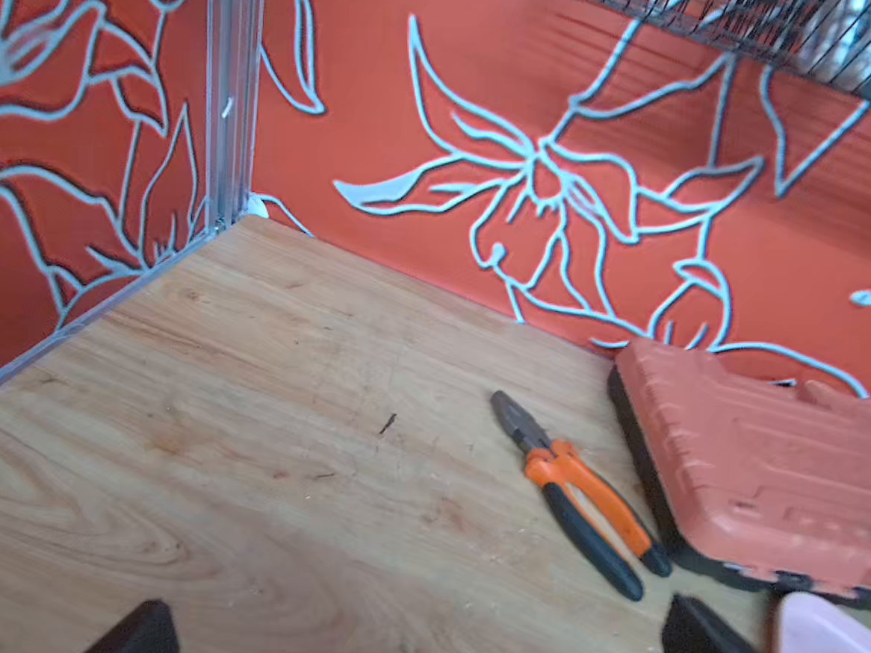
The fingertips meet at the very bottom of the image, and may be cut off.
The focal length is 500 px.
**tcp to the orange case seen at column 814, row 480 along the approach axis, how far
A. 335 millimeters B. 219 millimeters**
B

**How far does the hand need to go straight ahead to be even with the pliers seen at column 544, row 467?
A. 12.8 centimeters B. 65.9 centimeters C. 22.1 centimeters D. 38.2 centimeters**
C

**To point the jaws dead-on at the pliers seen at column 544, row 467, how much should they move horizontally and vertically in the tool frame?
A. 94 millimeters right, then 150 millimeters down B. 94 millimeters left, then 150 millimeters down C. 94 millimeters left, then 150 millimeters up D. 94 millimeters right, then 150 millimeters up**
A

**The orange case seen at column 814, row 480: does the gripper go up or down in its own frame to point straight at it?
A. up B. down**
B

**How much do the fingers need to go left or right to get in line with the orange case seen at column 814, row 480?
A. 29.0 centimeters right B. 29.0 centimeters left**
A

